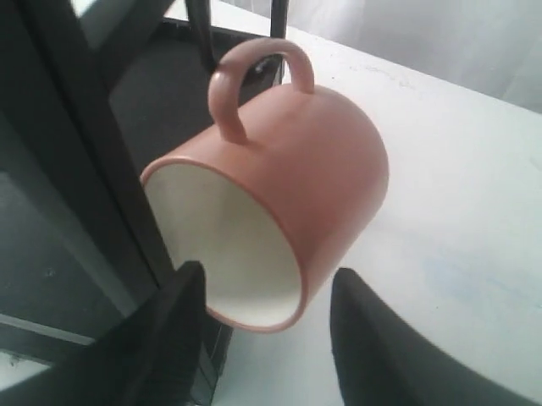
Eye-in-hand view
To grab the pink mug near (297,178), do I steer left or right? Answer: Right.
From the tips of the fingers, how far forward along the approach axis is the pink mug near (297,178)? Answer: 4.6 cm.
